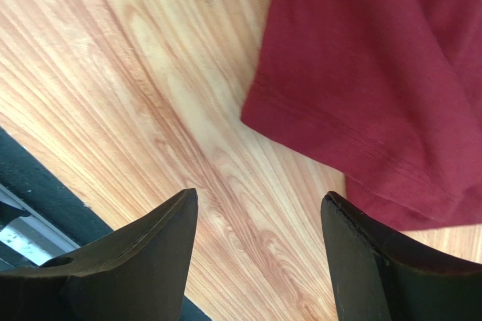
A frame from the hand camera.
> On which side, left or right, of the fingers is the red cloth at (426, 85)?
Right.
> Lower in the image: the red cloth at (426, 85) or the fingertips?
The fingertips.
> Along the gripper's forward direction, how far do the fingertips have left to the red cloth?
5.9 cm.
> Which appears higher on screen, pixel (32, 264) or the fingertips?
The fingertips.
